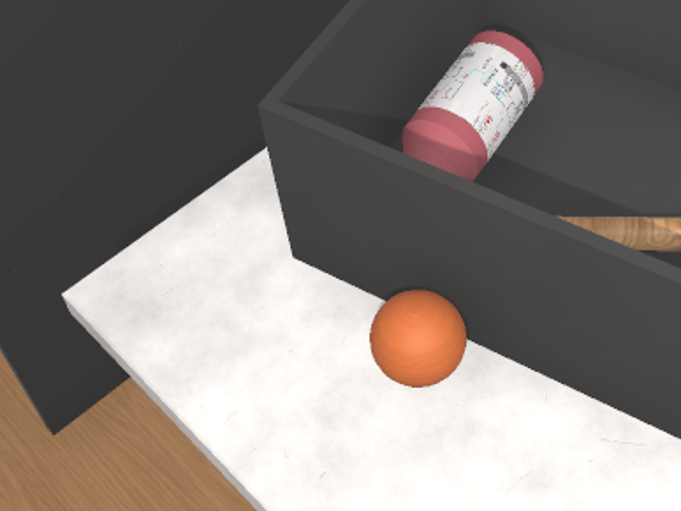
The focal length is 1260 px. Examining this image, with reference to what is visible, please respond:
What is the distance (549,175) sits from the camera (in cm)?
98.2

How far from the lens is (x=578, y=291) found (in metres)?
0.778

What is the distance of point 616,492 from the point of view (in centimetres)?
82.5

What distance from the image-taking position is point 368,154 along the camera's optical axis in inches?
31.36

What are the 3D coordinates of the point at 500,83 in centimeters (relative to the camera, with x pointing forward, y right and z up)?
(96.1, 12.3, 13.2)

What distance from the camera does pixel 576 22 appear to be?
102.7 centimetres

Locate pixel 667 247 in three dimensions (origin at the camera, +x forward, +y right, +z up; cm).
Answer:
(91.3, 23.9, 0.6)

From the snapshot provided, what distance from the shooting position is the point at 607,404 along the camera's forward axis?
0.861 metres

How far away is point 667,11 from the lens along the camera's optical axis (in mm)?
961

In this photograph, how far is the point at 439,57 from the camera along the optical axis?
3.375ft

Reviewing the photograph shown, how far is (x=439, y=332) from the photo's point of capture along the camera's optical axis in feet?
2.759
